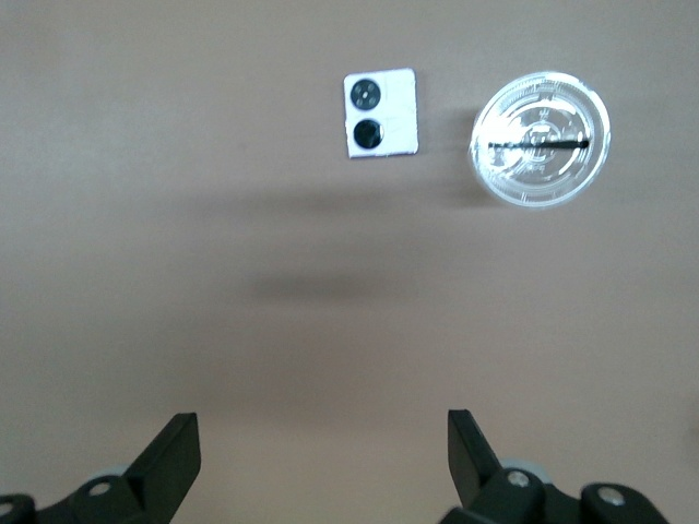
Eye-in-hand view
What's the vertical misalignment between the gripper heading and the phone, seen in the wrist cam? 18.4 cm up relative to the gripper axis.
How deep is the phone relative to the fingertips, in the gripper's pointing direction? The phone is 30.6 cm ahead.
So is the phone left of the fingers, or right of them? Right, as far as I can tell.
